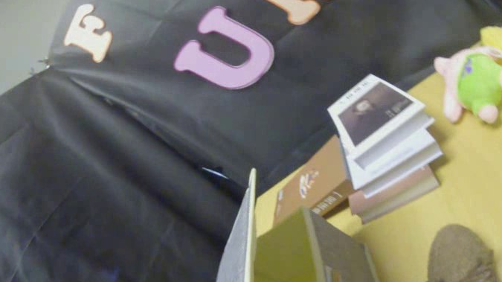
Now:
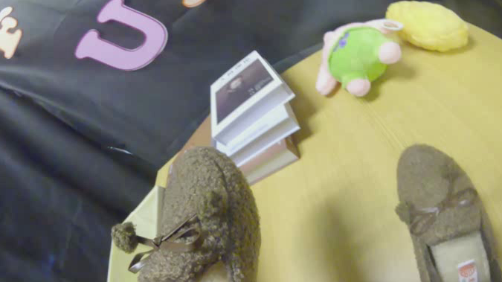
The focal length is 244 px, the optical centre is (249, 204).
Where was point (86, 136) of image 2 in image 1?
[182, 154]
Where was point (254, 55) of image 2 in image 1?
[373, 78]
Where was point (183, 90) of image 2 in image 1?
[287, 113]
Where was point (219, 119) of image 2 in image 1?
[355, 141]
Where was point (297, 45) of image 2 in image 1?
[400, 71]
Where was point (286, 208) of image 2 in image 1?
[433, 237]
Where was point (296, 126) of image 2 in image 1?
[439, 152]
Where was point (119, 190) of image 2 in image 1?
[215, 213]
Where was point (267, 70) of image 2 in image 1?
[399, 93]
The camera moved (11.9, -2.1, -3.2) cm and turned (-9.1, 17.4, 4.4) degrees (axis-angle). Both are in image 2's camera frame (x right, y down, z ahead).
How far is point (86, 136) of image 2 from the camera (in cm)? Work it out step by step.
Same point in image 1: (182, 154)
Lens distortion: too large to triangulate
Depth ≈ 88.7 cm
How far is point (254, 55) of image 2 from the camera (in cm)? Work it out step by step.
Same point in image 1: (373, 78)
Lens distortion: too large to triangulate
Depth ≈ 51.8 cm
